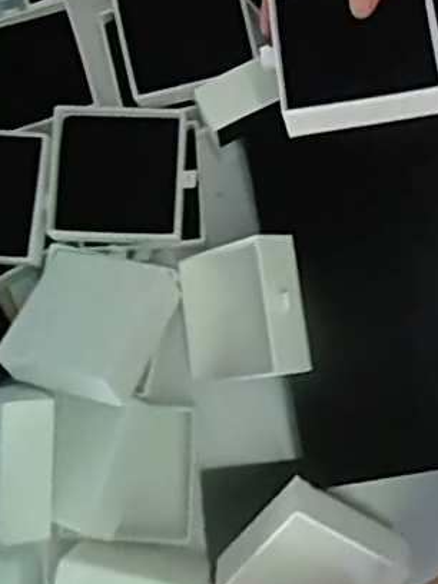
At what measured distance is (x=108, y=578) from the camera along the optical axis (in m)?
0.50

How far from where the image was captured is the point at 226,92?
52.7 cm

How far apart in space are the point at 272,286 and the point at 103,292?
119mm

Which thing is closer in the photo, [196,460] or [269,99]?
[269,99]

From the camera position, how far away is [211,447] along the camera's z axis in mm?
583

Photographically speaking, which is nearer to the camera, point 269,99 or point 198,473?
point 269,99

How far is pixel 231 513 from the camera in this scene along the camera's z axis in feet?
1.88

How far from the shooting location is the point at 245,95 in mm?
522

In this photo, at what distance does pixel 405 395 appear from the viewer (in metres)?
0.59

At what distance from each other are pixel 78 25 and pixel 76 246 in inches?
7.02

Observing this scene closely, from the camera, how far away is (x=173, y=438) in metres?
0.56

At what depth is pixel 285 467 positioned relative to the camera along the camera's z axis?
0.58 metres

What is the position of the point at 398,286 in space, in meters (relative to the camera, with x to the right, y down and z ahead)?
(0.132, -0.004, 0.601)

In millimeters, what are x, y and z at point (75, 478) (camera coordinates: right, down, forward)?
(-91, 117, 523)

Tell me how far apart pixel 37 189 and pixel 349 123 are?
0.22 metres

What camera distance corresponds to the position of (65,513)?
0.52 m

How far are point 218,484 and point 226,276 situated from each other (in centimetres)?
14.5

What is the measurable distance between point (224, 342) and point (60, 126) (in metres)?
0.19

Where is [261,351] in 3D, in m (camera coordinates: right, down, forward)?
(0.030, 0.041, 0.578)

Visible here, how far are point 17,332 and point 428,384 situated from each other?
28.8 centimetres
